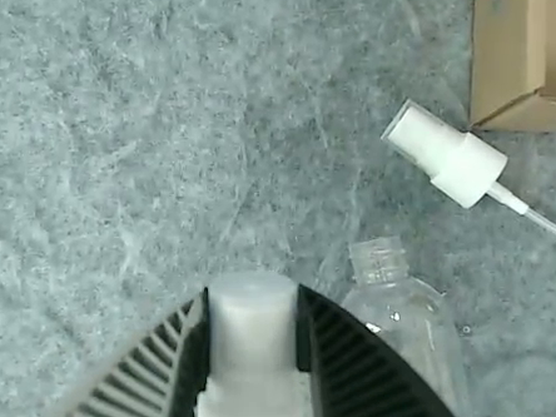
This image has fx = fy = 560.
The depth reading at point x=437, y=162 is 20.4 cm.
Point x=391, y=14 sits 22.6 cm from the camera.
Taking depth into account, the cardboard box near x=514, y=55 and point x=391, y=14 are 6.4 cm apart.
